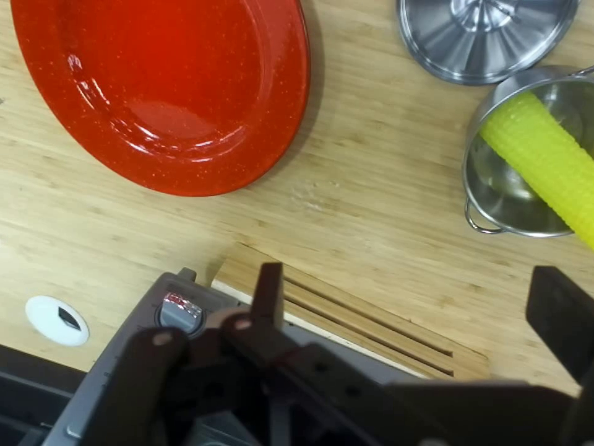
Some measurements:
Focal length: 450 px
The distance from the camera to the point at <548, 300> exceeds that to the point at <136, 367> by 4 cm.
The distance from the camera to the point at <440, 377> is 45 cm.
The distance between the lens and the point at <357, 145> is 40 cm.
Between the point at <57, 188> and the point at <339, 56>, the one more in the foreground is the point at <339, 56>.
Along the camera's viewing axis, the point at <410, 253> is 44 cm out.
Measured point to point, the point at <410, 253> and the point at <357, 145> are 12 cm apart.
